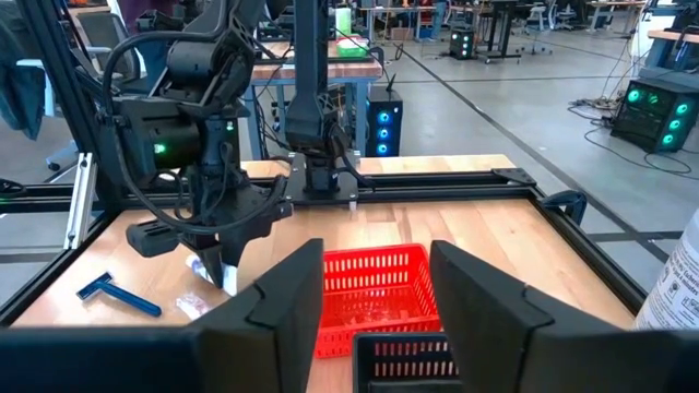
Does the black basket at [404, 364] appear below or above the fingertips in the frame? below
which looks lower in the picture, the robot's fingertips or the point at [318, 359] the point at [318, 359]
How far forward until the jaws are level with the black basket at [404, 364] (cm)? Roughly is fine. 16cm
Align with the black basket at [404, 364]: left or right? right
